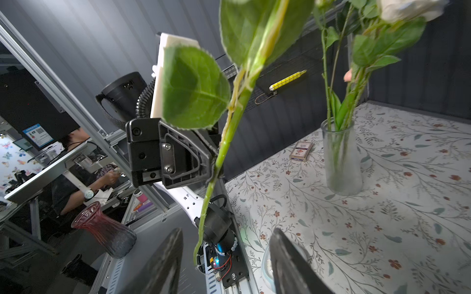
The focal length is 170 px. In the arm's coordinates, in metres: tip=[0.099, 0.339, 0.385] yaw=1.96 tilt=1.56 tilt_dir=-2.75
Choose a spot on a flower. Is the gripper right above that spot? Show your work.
Flower: pixel (396, 10)
Where the gripper would land: below the image
Offset right in the image: about 0.259 m
Offset up in the image: about 0.201 m
Image right, in the arm's axes = (cos(yaw), sin(yaw)) = (cos(1.96), sin(1.96)) = (-0.379, 0.925)
Image up, in the arm's axes = (-sin(yaw), cos(yaw)) = (-0.925, -0.379)
Move = offset right * image right + offset up * image up = 0.259 * (-0.379, 0.925) + 0.201 * (-0.925, -0.379) = (-0.284, 0.163) m
Target = tip + move = (0.099, 0.339) + (-0.284, 0.163) = (-0.185, 0.502) m
Distance to move = sqrt((-0.284)^2 + 0.163^2) = 0.327 m
Lined up (within 0.02 m)? 0.327 >= 0.02, so no
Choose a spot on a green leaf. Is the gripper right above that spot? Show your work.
Green leaf: pixel (385, 60)
Where the gripper would land: below the image
Offset right in the image: about 0.261 m
Offset up in the image: about 0.219 m
Image right, in the arm's axes = (cos(yaw), sin(yaw)) = (cos(1.96), sin(1.96)) = (-0.379, 0.925)
Image up, in the arm's axes = (-sin(yaw), cos(yaw)) = (-0.925, -0.379)
Move = offset right * image right + offset up * image up = 0.261 * (-0.379, 0.925) + 0.219 * (-0.925, -0.379) = (-0.301, 0.158) m
Target = tip + move = (0.099, 0.339) + (-0.301, 0.158) = (-0.202, 0.497) m
Distance to move = sqrt((-0.301)^2 + 0.158^2) = 0.340 m
Lined up (within 0.02 m)? 0.340 >= 0.02, so no
